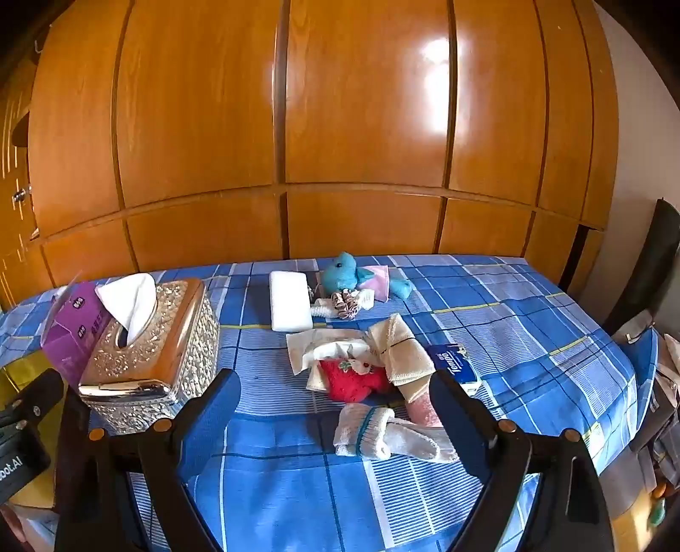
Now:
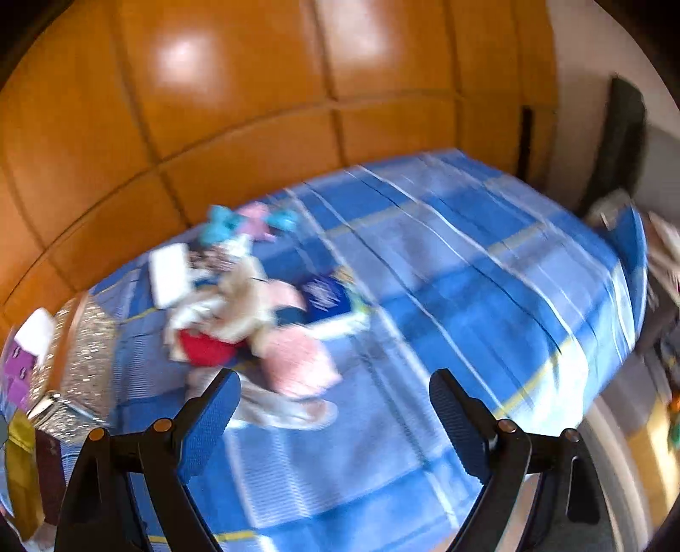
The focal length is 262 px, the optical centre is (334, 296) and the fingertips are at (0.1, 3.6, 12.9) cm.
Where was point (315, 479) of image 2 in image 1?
[443, 505]
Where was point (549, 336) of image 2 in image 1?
[585, 420]
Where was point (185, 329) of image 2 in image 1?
[327, 361]
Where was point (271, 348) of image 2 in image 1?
[425, 396]
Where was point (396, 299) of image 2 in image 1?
[492, 376]
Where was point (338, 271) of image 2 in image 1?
[459, 346]
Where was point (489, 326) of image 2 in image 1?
[551, 407]
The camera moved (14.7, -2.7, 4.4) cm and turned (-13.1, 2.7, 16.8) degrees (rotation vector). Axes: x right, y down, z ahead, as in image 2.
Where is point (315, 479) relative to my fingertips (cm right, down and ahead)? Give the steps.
In image 1: (443, 505)
Lens distortion: too large to triangulate
Depth by eye ≈ 16.0 cm
Right of the camera ≈ -1.3 cm
Down from the camera ≈ 13.6 cm
Offset = (right, down, depth) − fingertips = (-1.3, 13.6, 16.0) − (0.1, 3.6, 12.9) = (-1.4, 10.0, 3.1) cm
Between the fingers? no
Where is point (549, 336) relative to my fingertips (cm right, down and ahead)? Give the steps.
In image 1: (585, 420)
Lens distortion: too large to triangulate
Depth by eye ≈ 19.5 cm
Right of the camera ≈ 21.6 cm
Down from the camera ≈ 3.9 cm
Offset = (right, down, depth) − fingertips = (21.6, 3.9, 19.5) − (0.1, 3.6, 12.9) = (21.5, 0.3, 6.6) cm
Between the fingers? no
